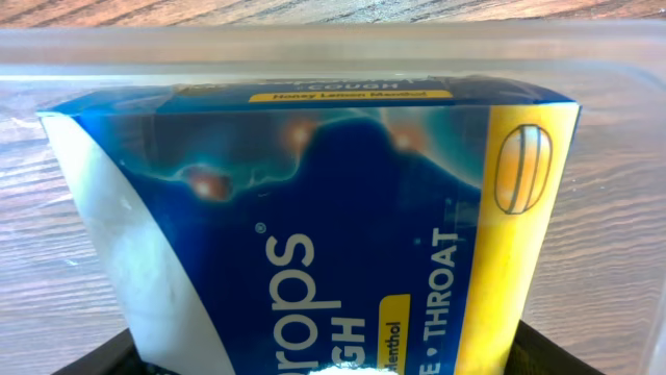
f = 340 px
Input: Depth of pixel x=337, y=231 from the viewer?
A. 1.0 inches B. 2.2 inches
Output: B
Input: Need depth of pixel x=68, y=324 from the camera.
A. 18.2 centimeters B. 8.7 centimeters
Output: A
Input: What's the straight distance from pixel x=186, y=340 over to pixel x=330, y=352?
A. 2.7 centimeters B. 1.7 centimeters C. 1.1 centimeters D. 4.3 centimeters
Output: A
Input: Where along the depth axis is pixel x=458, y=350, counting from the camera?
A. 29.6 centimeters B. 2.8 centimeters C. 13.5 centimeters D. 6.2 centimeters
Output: D
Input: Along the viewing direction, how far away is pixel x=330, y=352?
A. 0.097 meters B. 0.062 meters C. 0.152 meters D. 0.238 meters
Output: B
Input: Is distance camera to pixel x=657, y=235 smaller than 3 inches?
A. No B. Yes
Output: A
